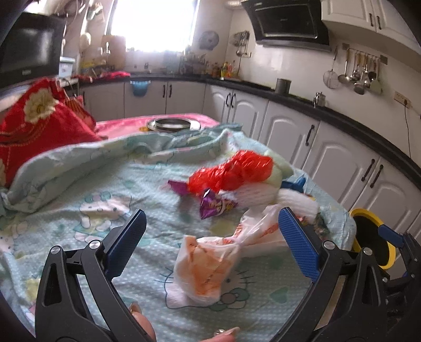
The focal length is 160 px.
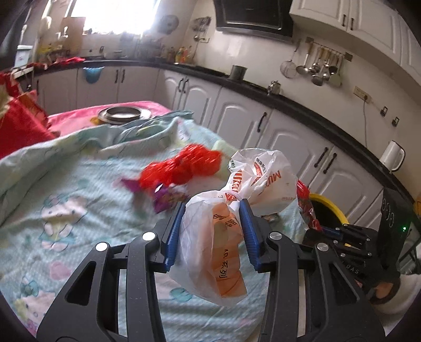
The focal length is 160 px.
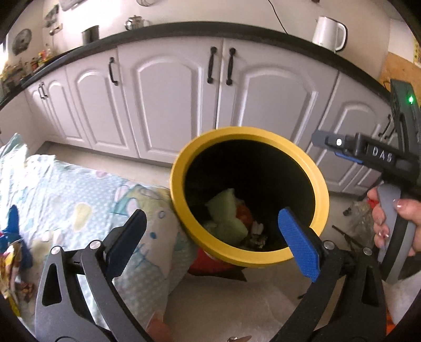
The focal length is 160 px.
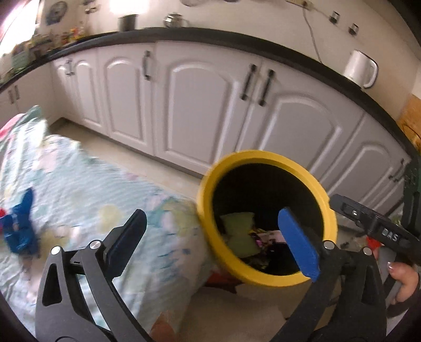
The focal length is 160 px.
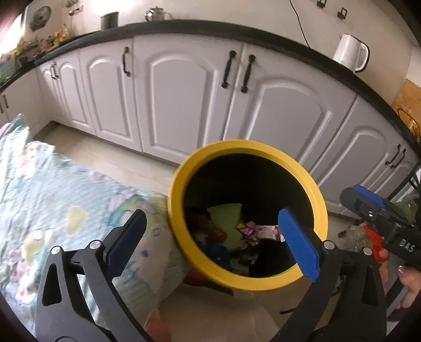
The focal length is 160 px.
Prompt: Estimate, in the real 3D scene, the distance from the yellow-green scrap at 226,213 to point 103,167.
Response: 0.817 m

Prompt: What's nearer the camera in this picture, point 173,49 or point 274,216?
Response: point 274,216

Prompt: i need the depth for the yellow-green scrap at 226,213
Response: 0.408 m

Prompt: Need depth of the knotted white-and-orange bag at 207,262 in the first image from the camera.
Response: 0.134 m

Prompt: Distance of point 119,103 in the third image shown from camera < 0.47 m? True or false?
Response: false

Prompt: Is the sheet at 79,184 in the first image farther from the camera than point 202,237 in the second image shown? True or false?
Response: true

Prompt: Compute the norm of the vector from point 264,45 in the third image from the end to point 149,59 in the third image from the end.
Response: 0.383 m

